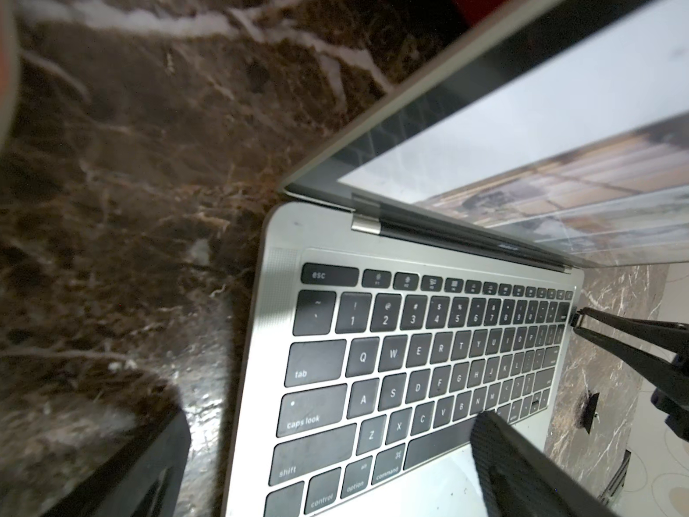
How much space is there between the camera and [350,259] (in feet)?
0.388

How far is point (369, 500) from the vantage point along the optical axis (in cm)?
14.8

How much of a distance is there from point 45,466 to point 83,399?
1.8 cm

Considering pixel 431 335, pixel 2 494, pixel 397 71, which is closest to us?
pixel 2 494

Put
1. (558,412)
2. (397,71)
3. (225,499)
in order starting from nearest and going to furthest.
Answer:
(225,499), (397,71), (558,412)

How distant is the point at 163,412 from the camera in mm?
90

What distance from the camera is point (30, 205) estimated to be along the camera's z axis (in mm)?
65

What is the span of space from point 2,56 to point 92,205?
0.031 metres

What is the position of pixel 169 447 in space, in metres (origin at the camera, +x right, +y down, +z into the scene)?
(-0.051, 0.051, 0.081)

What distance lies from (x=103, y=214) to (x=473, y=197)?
108 mm

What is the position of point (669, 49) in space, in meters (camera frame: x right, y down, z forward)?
(0.044, -0.027, 0.043)

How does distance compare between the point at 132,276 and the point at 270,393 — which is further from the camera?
the point at 270,393

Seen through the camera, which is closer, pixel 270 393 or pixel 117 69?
pixel 117 69

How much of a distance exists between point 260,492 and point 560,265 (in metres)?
0.252

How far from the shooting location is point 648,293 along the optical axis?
19.74 inches

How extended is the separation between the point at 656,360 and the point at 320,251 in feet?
0.961

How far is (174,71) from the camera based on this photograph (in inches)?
3.11

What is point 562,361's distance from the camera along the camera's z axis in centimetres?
28.4

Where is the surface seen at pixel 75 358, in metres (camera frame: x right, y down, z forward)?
(-0.073, 0.025, 0.075)

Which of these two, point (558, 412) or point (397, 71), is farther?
point (558, 412)

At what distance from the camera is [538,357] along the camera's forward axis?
0.804 feet

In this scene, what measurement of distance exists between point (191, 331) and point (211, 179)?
46 millimetres

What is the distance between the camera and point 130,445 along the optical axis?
73mm
